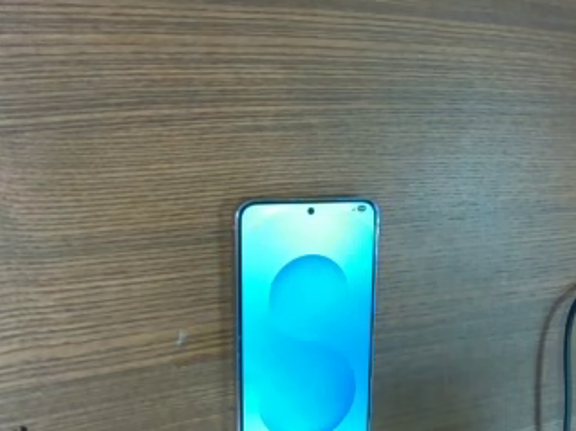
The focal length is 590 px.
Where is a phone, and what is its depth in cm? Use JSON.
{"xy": [307, 240], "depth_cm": 27.3}
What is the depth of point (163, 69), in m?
0.24
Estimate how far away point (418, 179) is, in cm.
30.2
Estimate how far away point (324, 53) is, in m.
0.27
